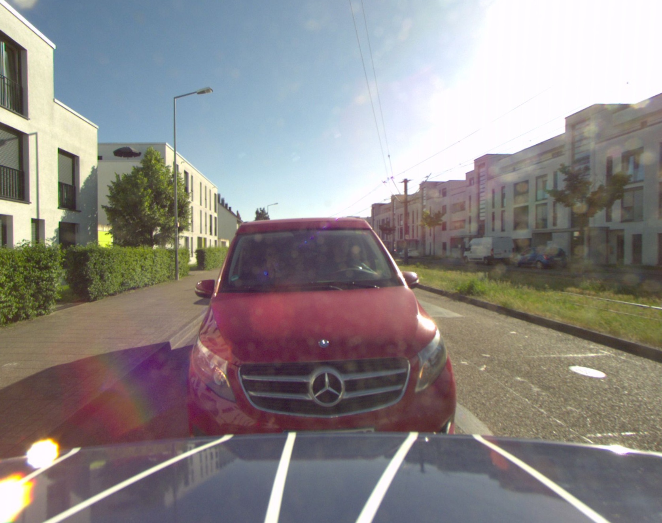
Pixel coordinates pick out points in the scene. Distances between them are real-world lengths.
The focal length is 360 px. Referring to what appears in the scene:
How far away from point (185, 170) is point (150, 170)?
1375 centimetres

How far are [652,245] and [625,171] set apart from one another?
6.01 metres

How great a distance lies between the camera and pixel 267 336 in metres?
2.43

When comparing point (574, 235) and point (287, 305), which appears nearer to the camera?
point (287, 305)

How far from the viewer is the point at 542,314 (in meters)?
7.46

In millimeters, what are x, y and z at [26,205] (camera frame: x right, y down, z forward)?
(-10353, -1891, 11046)

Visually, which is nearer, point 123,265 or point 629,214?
point 123,265

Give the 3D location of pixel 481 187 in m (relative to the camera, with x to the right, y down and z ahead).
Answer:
(19.42, -9.83, 50.00)

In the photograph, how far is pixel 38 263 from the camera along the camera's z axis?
6718 millimetres

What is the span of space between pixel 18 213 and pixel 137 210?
495cm

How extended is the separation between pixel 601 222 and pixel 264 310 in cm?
3653

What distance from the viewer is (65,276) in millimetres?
8677

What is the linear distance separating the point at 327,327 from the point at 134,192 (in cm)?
1600

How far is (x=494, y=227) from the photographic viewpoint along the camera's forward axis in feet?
153

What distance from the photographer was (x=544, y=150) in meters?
39.8

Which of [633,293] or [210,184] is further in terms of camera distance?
[210,184]

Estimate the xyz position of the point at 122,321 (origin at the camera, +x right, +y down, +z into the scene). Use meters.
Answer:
(-4.60, 1.32, 7.42)

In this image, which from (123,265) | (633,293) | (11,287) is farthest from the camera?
(633,293)

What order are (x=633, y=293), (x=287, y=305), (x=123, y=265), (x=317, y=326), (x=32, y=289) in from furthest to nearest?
1. (x=633, y=293)
2. (x=123, y=265)
3. (x=32, y=289)
4. (x=287, y=305)
5. (x=317, y=326)

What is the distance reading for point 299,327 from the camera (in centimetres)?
254

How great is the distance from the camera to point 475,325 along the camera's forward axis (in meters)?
7.76

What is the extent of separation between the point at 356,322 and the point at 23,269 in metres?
7.27

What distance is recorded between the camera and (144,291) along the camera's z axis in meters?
12.1
